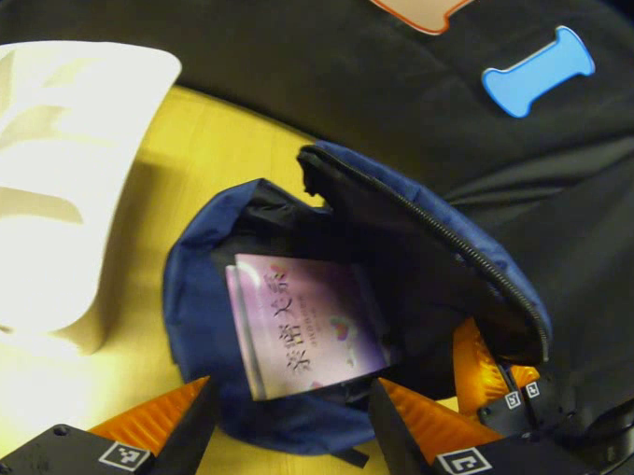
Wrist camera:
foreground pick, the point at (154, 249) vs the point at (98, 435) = the point at (98, 435)
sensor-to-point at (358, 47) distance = 0.352 m
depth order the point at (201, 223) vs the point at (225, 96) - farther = the point at (225, 96)
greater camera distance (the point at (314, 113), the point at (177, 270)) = the point at (314, 113)
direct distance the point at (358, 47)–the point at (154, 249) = 0.411 m
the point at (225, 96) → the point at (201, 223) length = 0.327 m
